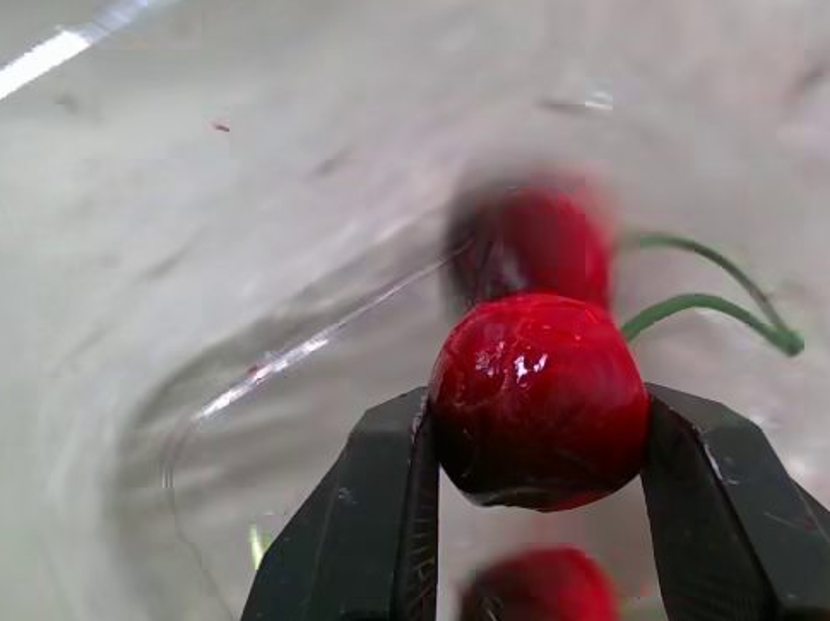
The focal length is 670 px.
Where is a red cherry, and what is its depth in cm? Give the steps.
Pixel: (538, 394)
Edge pixels: (430, 402), (647, 402)
Size in the image = 647 - 430 = 217 px
True size ≈ 2.9 cm
Distance from the camera = focal length · true size / size in the image = 670 · 2.9 / 217 = 9.0 cm
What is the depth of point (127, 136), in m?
0.155
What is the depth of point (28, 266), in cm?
15.4
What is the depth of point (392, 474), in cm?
7.3
